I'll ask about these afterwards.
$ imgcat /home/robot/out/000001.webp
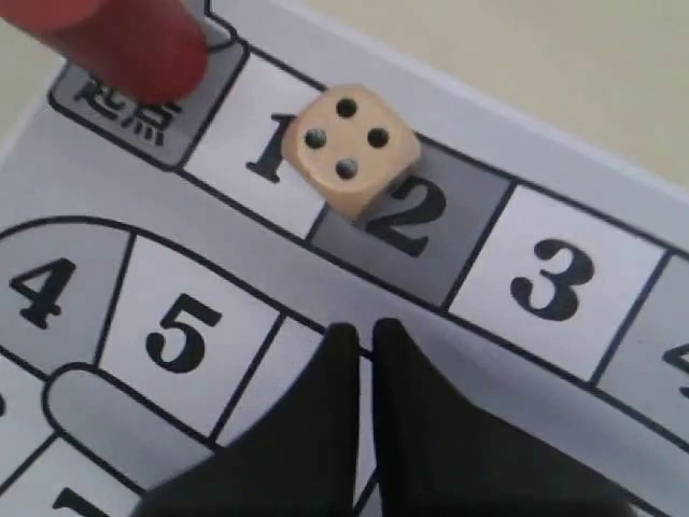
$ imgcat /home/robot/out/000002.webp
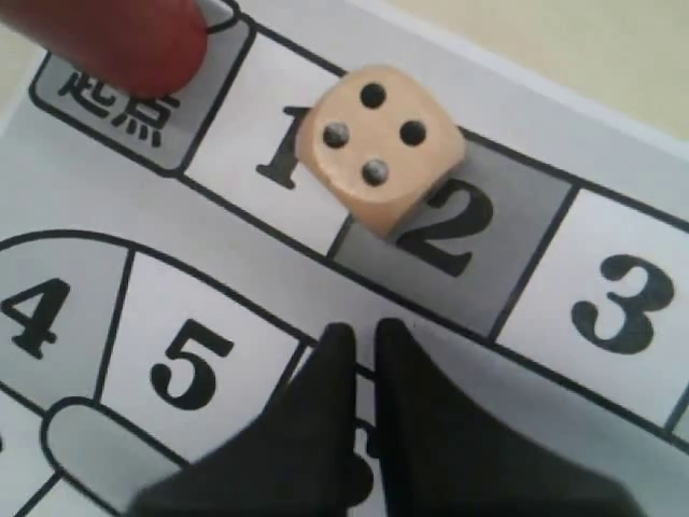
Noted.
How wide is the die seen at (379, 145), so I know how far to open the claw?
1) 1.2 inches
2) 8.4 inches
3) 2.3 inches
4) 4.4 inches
1)
